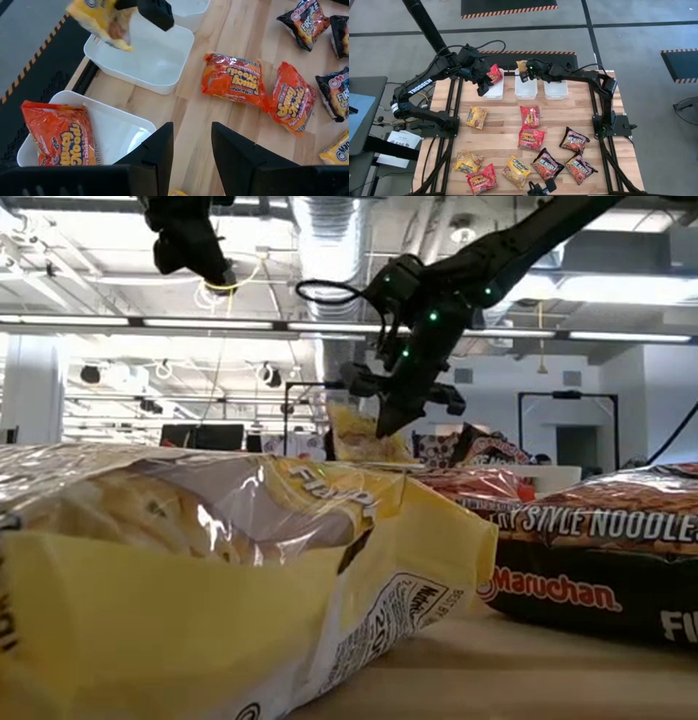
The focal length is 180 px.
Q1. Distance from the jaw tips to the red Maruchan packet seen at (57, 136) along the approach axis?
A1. About 0.146 m

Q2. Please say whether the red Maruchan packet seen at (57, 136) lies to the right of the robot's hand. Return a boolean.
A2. False

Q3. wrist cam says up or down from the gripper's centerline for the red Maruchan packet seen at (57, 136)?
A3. Down

